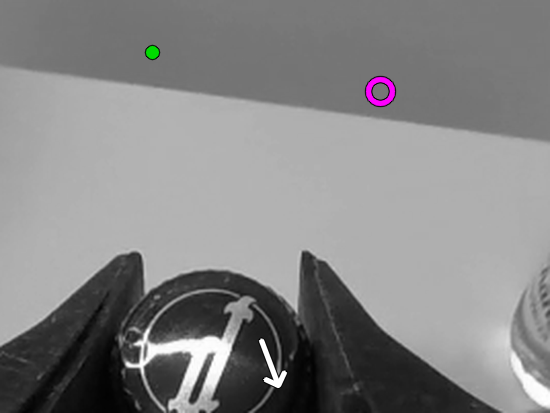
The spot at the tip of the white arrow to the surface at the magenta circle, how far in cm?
47.3 centimeters

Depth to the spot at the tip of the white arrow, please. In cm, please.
8.7 centimeters

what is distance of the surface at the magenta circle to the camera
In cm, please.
54.5 centimeters

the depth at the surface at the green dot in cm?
53.4 centimeters

